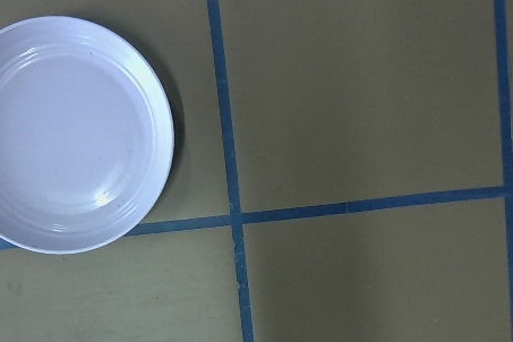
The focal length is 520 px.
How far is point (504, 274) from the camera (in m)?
0.467
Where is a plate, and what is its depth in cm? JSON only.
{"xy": [59, 129], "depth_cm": 46.6}
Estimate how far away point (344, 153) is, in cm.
46.3
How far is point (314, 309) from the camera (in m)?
0.476
